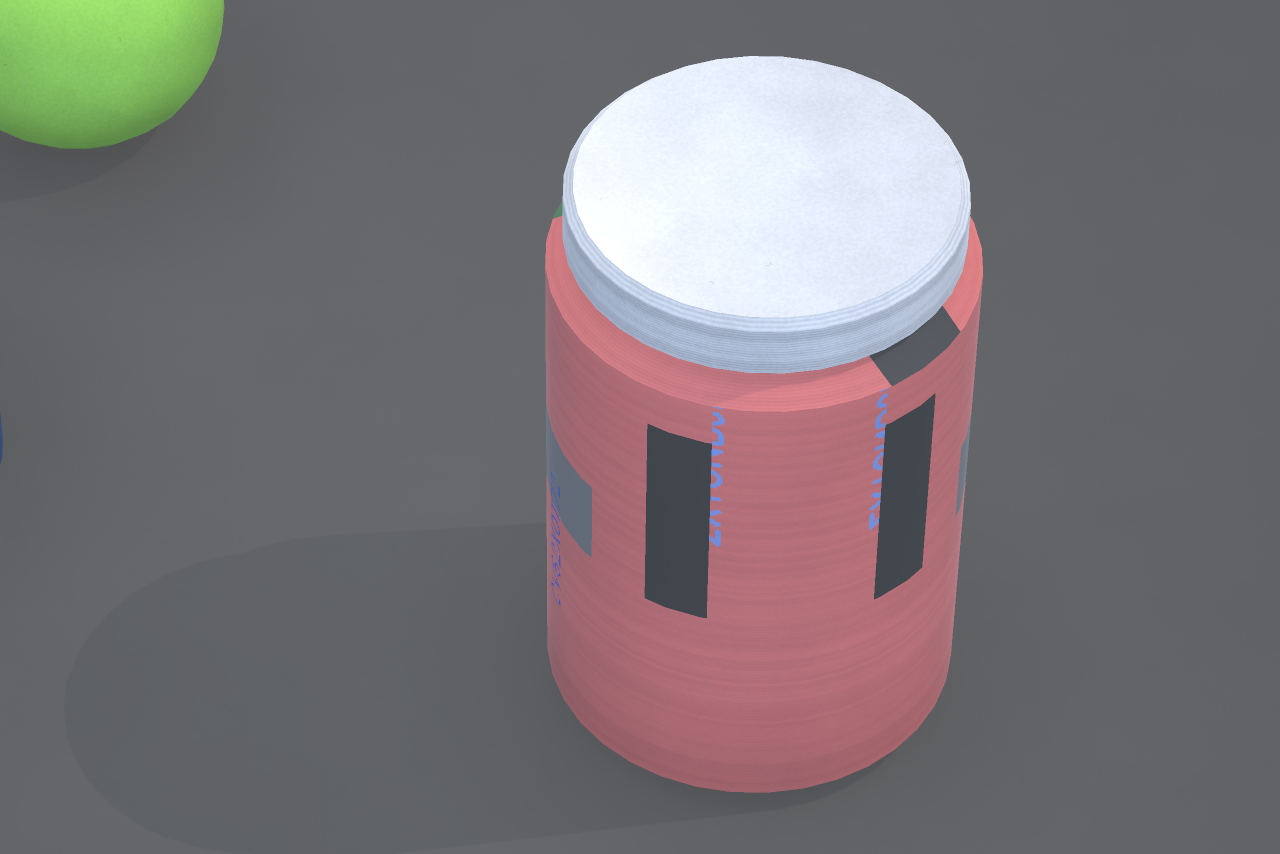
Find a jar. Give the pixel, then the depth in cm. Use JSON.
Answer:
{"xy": [757, 421], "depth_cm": 91.8}

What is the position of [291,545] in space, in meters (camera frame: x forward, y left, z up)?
(1.055, 0.078, -0.026)

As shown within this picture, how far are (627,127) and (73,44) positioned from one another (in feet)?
0.676

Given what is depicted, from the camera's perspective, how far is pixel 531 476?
107.0 centimetres

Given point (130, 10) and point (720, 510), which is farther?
point (130, 10)

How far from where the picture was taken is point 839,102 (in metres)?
0.950

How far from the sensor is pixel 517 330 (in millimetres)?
1104

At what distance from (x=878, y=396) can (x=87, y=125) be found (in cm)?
27.2

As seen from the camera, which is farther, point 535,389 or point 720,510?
point 535,389

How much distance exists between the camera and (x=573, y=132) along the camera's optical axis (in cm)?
115.3

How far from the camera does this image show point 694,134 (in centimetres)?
94.3

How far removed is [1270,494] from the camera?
1.069 meters

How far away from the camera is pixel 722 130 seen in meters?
0.944

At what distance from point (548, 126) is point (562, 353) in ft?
0.724

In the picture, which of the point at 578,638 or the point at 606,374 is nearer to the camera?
the point at 606,374

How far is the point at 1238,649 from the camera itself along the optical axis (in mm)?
1035

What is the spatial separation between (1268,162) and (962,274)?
0.753 feet

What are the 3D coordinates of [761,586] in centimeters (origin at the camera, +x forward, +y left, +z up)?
(95.2, -2.4, -3.2)
